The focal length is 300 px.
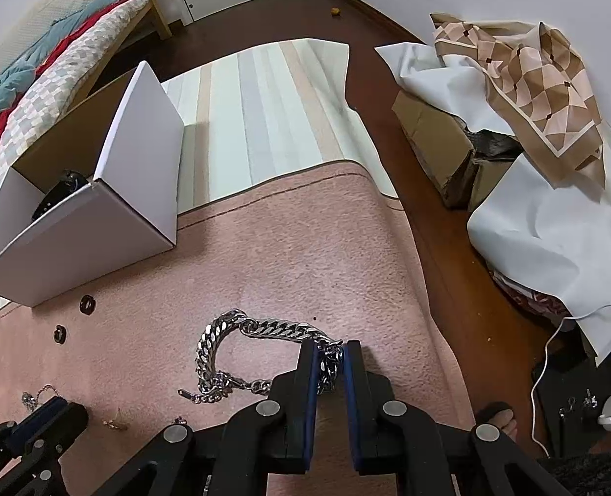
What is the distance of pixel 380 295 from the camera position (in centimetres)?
13.7

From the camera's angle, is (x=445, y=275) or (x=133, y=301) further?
(x=445, y=275)

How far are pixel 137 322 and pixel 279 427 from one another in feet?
0.399

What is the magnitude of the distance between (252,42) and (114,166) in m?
1.442

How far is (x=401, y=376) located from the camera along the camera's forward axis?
0.119m

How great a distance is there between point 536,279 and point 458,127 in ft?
1.008

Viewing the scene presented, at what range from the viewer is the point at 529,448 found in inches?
14.68

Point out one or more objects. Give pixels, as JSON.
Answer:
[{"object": "chunky silver chain bracelet", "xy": [254, 331]}]

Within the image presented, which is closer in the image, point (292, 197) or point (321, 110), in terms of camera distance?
point (292, 197)

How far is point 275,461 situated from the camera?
64 mm

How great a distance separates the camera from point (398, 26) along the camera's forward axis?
94.4 cm

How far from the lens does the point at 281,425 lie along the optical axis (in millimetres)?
75

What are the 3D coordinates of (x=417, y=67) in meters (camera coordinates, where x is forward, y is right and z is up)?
(0.574, 0.245, 0.423)

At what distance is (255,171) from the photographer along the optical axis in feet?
0.603

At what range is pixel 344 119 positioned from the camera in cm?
20.9

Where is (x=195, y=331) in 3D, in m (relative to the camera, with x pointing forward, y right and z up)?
(0.146, -0.058, -0.042)

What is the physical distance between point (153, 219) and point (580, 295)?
537mm

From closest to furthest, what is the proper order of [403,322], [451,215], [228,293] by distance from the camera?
[403,322] < [228,293] < [451,215]
